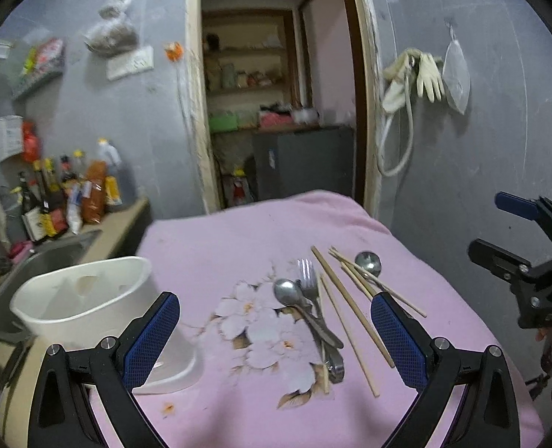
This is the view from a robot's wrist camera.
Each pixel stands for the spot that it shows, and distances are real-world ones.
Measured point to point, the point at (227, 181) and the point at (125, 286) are seventy-one inches apart.
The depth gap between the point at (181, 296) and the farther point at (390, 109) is sixteen inches.
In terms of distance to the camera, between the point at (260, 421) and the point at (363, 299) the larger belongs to the point at (363, 299).
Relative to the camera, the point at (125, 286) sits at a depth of seven inches.
